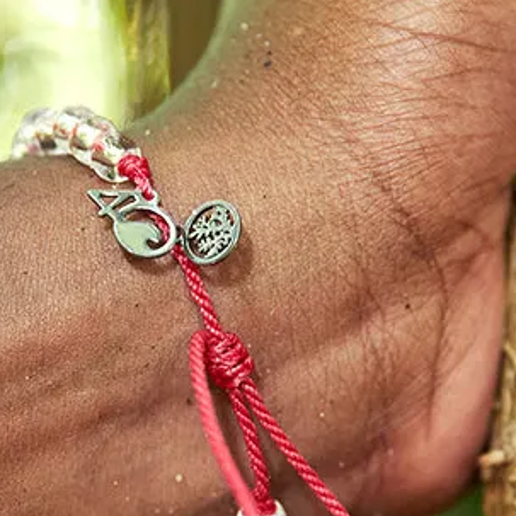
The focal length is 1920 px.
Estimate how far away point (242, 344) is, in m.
0.278
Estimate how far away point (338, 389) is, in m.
0.294
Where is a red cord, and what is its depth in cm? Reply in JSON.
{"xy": [258, 503], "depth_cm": 28.2}
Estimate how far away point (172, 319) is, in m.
0.279
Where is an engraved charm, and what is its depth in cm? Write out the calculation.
Location: (137, 222)
Opposite edges: (87, 191), (172, 249)
Size in pixels = √((172 − 87)² + (249 − 191)²) = 103 px
Actual size ≈ 1.5 cm
Distance = focal length × actual size ÷ size in pixels = 1920 × 1.5 ÷ 103 = 28.0 cm
